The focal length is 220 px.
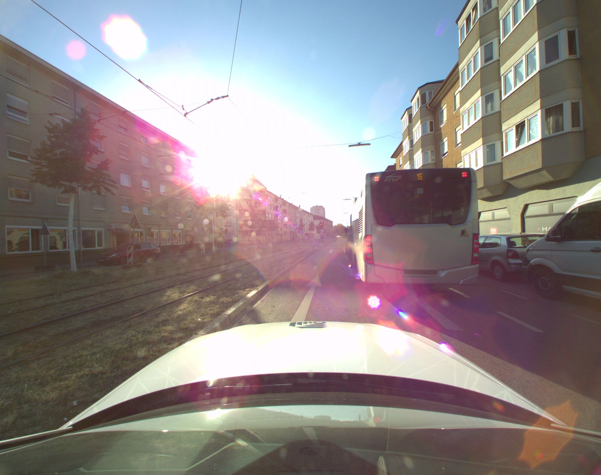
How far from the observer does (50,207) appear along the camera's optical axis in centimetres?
1692

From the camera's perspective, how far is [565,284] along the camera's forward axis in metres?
4.71

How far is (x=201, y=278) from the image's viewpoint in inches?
335

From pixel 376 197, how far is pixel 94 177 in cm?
1187

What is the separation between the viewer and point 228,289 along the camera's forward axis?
6420 mm

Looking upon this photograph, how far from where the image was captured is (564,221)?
4730mm

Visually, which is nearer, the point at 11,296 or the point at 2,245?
the point at 11,296

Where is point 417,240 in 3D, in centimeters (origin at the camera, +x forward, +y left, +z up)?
(509, -256, -9)

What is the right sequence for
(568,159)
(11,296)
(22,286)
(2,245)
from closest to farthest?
(11,296), (22,286), (568,159), (2,245)

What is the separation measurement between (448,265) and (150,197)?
3014 cm

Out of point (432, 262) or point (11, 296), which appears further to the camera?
point (11, 296)

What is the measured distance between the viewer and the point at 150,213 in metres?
26.0

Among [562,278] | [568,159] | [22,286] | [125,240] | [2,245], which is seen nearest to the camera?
[562,278]

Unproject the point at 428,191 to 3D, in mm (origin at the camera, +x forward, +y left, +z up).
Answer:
(5060, -2782, 997)

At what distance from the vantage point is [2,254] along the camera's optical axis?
569 inches

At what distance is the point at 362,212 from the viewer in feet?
18.3

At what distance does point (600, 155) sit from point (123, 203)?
32.5 meters

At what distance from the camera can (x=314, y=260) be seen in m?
14.6

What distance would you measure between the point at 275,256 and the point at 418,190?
13855 millimetres

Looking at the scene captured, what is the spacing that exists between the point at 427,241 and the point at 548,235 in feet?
8.13

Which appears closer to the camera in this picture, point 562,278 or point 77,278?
point 562,278

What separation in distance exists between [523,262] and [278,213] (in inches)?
2833

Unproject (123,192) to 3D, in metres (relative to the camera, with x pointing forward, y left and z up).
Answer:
(22.69, 18.31, 4.32)
